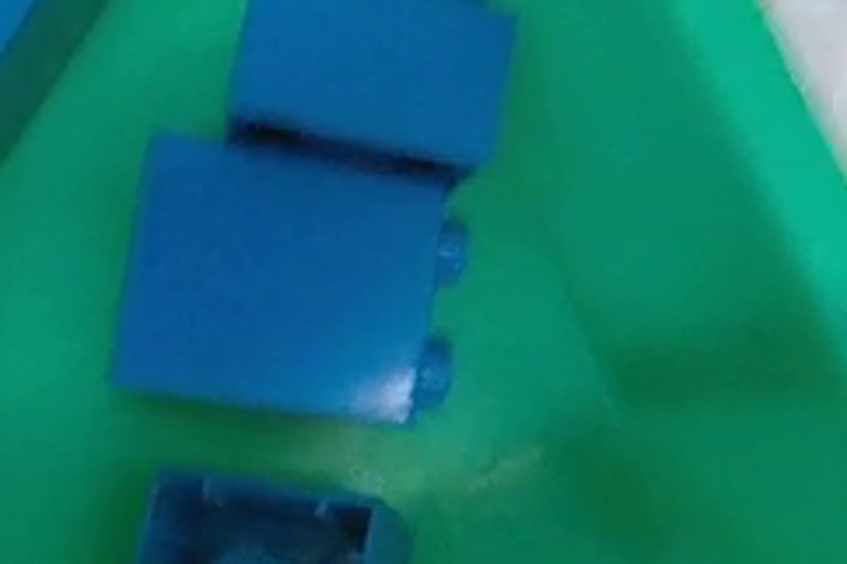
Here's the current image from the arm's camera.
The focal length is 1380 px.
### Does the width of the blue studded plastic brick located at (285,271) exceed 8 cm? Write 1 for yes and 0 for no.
0

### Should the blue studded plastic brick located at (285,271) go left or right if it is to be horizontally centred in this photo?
right

